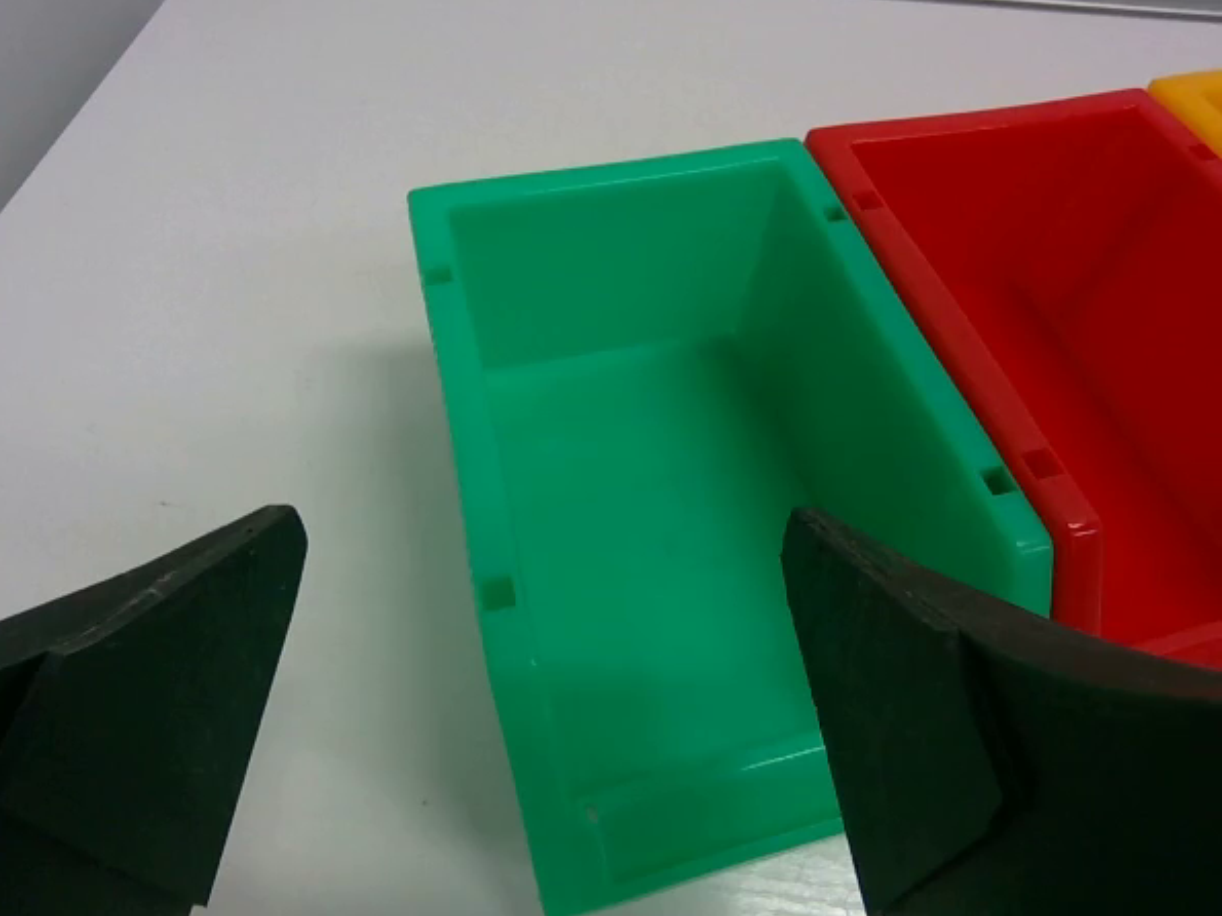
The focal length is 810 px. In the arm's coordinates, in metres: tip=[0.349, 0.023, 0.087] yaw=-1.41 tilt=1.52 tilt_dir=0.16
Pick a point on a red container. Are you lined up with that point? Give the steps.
Red container: at (1046, 235)
Where the gripper would land if it went straight down: (550, 684)
Offset right in the picture ≈ 0.170 m
Offset up in the picture ≈ 0.142 m
Picture right, in the arm's axes = (cos(yaw), sin(yaw)) = (cos(-1.41), sin(-1.41)) = (0.160, -0.987)
Picture up, in the arm's axes = (-sin(yaw), cos(yaw)) = (0.987, 0.160)
Move = offset right × picture right + offset up × picture up = 0.170 × (0.160, -0.987) + 0.142 × (0.987, 0.160) = (0.167, -0.145) m
Target = tip + move = (0.349, 0.023) + (0.167, -0.145) = (0.516, -0.122) m
Length of the move = √(0.167² + (-0.145)²) = 0.221 m
Lined up (within 0.02 m)? 0.221 ≥ 0.02, so no
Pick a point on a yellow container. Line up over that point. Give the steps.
Yellow container: at (1192, 95)
Where the gripper would land if it went straight down: (550, 684)
Offset right in the picture ≈ 0.202 m
Offset up in the picture ≈ 0.157 m
Picture right, in the arm's axes = (cos(yaw), sin(yaw)) = (cos(-1.41), sin(-1.41)) = (0.160, -0.987)
Picture up, in the arm's axes = (-sin(yaw), cos(yaw)) = (0.987, 0.160)
Move = offset right × picture right + offset up × picture up = 0.202 × (0.160, -0.987) + 0.157 × (0.987, 0.160) = (0.187, -0.174) m
Target = tip + move = (0.349, 0.023) + (0.187, -0.174) = (0.536, -0.151) m
Length of the move = √(0.187² + (-0.174)²) = 0.255 m
Lined up before the move (within 0.02 m)? 0.255 ≥ 0.02, so no
